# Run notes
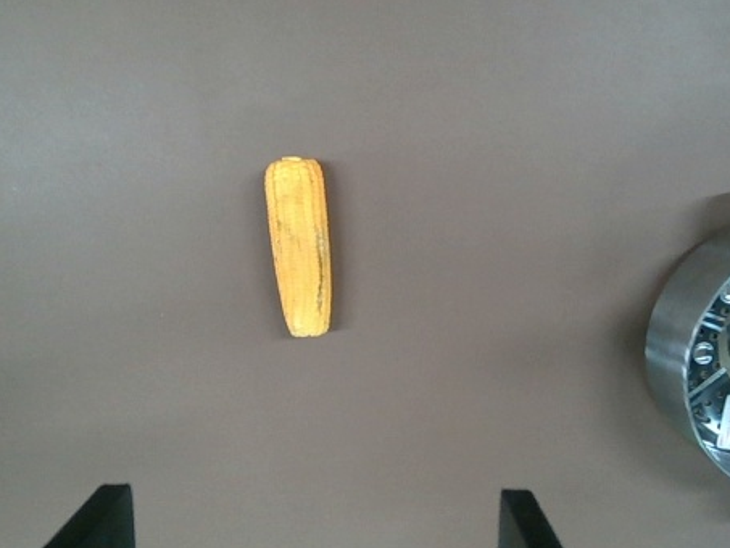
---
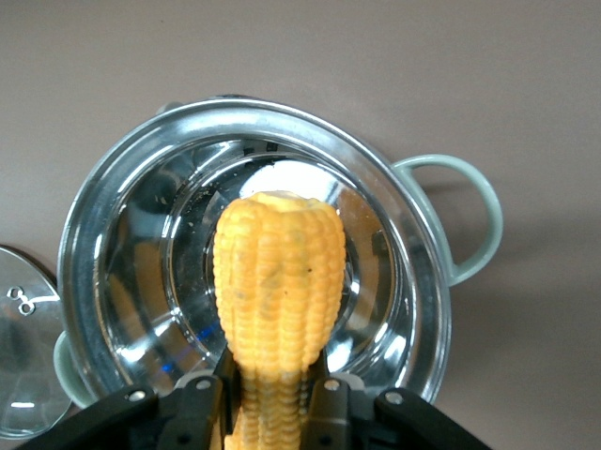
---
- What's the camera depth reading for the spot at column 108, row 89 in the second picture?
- Around 0.356 m.
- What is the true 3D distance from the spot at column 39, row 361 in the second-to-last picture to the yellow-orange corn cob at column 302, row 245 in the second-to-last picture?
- Around 0.285 m.
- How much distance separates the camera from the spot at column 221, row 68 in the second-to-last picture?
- Around 0.538 m.
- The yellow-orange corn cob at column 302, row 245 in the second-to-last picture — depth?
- Around 0.526 m.
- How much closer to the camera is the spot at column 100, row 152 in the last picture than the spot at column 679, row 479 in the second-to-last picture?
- 0.243 m.
